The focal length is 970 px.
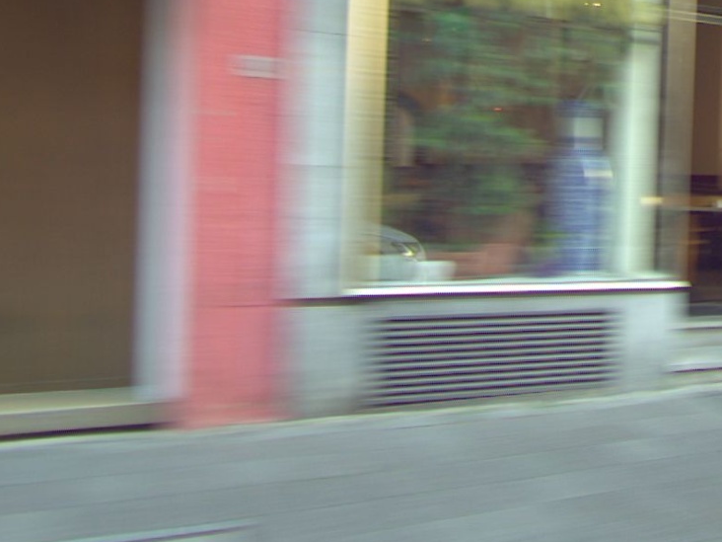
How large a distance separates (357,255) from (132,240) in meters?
1.13

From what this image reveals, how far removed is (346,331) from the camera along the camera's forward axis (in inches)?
207

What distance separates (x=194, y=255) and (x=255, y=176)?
1.57 feet

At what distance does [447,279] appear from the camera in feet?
17.9

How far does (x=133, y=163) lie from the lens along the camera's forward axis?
206 inches

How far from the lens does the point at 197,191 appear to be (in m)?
4.94

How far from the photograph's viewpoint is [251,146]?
5.07m

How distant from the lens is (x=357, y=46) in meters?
5.18

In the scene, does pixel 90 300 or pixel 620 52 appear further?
pixel 620 52

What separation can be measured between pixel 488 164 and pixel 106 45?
82.1 inches

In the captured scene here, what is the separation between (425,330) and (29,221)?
2014 millimetres

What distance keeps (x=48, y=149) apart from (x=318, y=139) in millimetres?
1270

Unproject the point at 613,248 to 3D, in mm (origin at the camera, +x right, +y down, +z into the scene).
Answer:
(1547, -126, 5853)

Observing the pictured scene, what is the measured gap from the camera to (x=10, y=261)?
5.08m

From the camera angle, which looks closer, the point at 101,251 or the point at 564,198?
the point at 101,251

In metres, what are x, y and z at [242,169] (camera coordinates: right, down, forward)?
(-0.57, -0.49, 5.07)

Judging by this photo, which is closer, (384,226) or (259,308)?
(259,308)

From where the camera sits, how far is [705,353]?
243 inches

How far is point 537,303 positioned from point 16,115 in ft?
9.20

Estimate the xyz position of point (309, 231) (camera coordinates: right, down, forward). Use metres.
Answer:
(-0.25, -0.20, 5.17)

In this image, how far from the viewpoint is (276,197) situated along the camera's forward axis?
5120 millimetres
